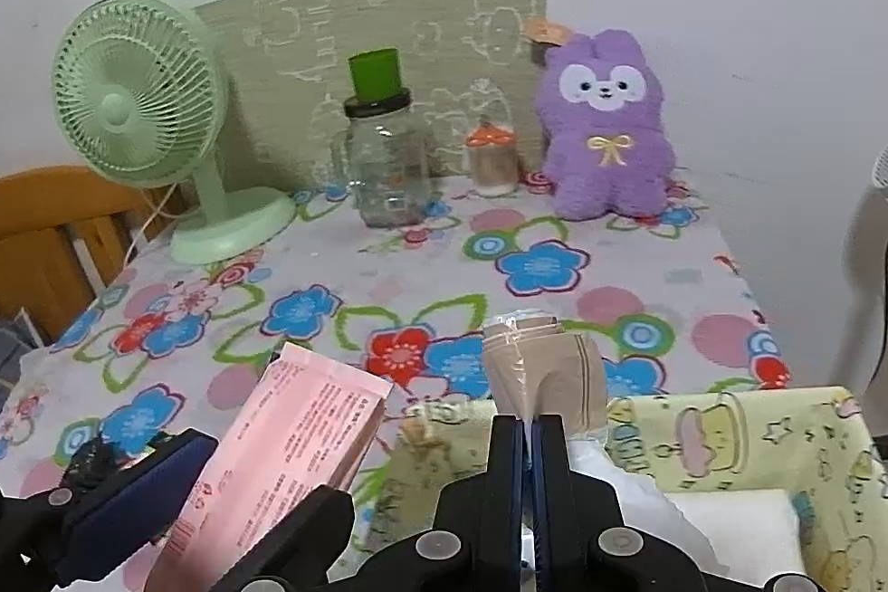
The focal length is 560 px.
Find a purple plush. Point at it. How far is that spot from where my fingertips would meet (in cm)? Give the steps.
Where the fingertips would meet: at (525, 446), depth: about 12.9 cm
Purple plush: at (598, 99), depth: about 54.9 cm
Forward = object depth - fingertip depth = 54.9 - 12.9 = 42.0 cm
Right of the fingertips: about 7.9 cm
Down from the fingertips: about -23.6 cm
Distance = sqrt(forward^2 + right^2 + down^2) = sqrt(42.0^2 + 7.9^2 + (-23.6)^2) = 48.8 cm
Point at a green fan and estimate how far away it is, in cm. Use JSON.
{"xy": [141, 95], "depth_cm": 42.2}
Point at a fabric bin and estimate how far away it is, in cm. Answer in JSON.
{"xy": [805, 442], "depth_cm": 22.4}
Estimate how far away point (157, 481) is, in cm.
11.0
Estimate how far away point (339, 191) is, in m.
0.698
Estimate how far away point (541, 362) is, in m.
0.126
